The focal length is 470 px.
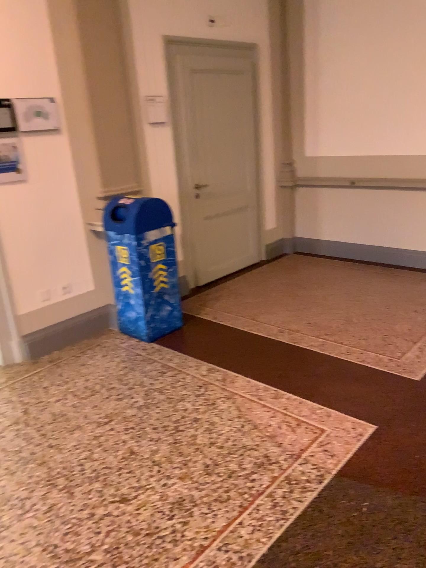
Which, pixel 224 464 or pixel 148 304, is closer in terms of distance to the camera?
pixel 224 464

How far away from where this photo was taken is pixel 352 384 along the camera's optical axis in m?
2.82

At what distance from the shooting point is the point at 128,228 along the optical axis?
3406 mm

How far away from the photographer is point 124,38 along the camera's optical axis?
3.69m

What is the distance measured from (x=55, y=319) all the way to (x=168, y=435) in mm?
1596

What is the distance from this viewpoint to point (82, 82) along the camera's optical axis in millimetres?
3475

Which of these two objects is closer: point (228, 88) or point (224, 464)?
point (224, 464)

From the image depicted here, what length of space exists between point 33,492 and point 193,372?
1.22 meters

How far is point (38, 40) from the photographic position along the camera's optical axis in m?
3.20

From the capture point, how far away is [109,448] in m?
2.41

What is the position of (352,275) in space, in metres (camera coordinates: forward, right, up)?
(4.69, 1.40, 0.03)

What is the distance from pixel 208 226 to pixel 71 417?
102 inches

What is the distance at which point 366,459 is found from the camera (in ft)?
7.19

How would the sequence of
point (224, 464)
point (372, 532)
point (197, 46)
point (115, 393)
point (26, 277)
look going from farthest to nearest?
point (197, 46) > point (26, 277) > point (115, 393) > point (224, 464) > point (372, 532)

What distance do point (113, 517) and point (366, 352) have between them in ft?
6.36

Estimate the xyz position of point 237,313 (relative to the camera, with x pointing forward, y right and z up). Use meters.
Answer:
(3.97, 0.21, -0.29)

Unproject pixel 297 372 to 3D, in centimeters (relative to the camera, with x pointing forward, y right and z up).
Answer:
(299, 54, -60)

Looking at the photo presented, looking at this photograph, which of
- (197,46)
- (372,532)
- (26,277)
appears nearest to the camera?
(372,532)

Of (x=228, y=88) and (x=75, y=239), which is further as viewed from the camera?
(x=228, y=88)

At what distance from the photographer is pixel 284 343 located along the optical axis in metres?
3.38

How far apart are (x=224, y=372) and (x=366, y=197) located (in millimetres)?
2833

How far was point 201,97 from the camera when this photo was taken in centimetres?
443

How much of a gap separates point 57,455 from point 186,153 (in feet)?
9.60
